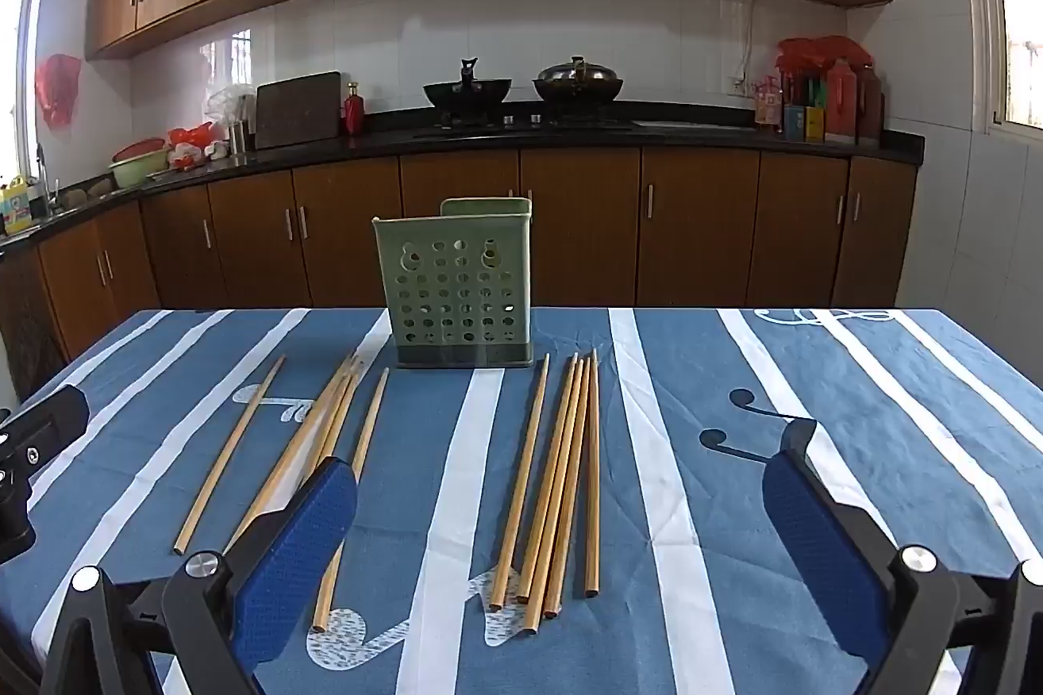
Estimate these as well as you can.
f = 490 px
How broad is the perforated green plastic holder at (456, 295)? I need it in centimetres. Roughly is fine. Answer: Approx. 13cm.
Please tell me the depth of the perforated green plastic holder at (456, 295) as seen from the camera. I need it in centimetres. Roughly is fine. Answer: Approx. 42cm.
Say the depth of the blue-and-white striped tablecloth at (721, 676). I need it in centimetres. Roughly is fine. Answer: Approx. 18cm.
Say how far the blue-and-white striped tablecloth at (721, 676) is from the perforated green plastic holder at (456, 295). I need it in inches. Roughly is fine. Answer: Approx. 14in.
